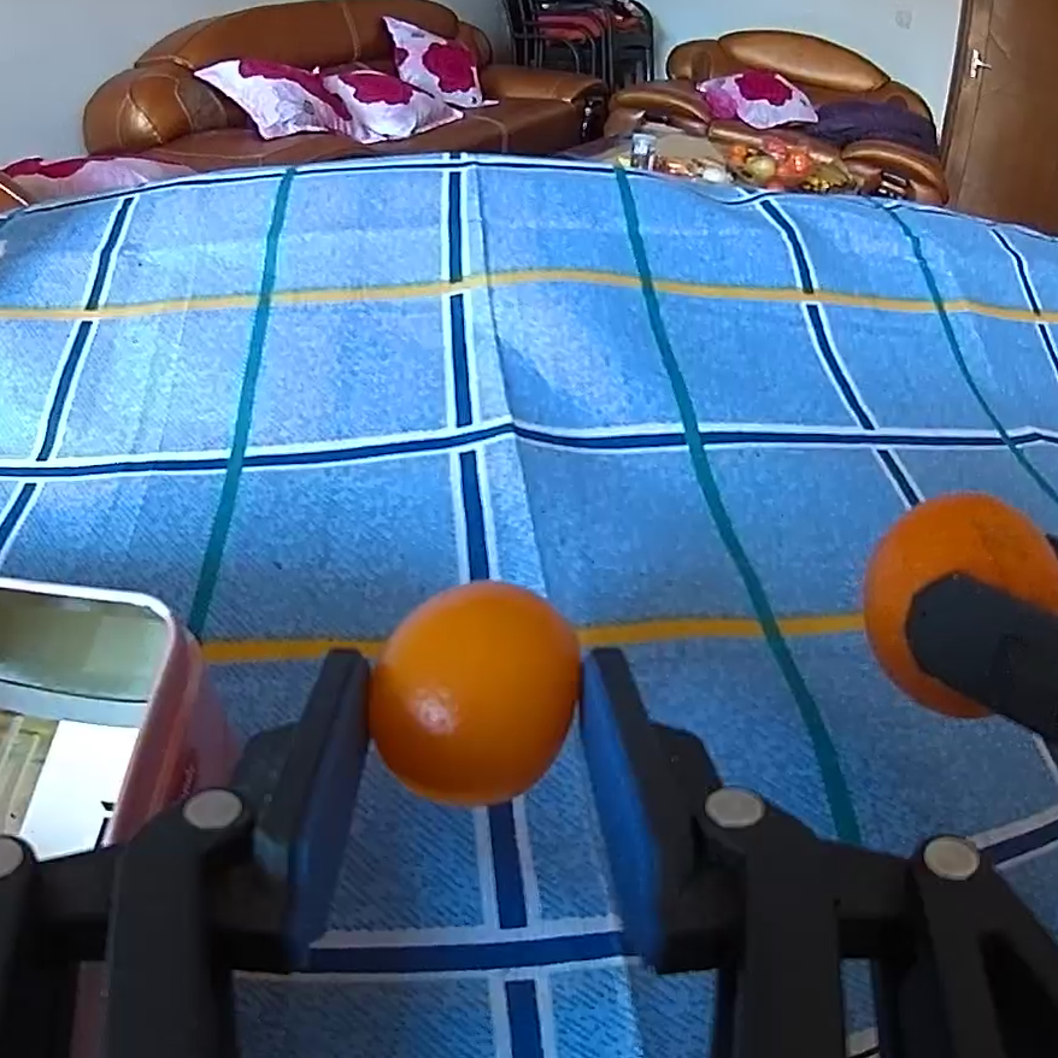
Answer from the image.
Q: gripper aperture needed for the small orange at pixel (476, 683)?
A: approximately 3.2 centimeters
